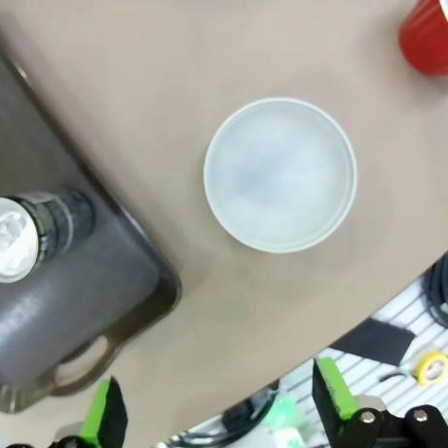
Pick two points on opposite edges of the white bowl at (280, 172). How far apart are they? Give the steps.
Physical size: about 13.0 cm
Edge pixels: (280, 98), (280, 252)
Size in pixels = 252 - 98 = 154 px
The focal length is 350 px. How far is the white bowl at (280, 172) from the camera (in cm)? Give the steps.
Distance = focal length * physical size / size in pixels = 350 * 13.0 / 154 = 29.5 cm
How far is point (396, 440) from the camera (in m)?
0.08
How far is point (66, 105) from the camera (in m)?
0.27
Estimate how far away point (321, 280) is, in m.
0.32
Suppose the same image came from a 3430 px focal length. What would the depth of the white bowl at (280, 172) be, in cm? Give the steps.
Distance = focal length * physical size / size in pixels = 3430 * 13.0 / 154 = 289.5 cm
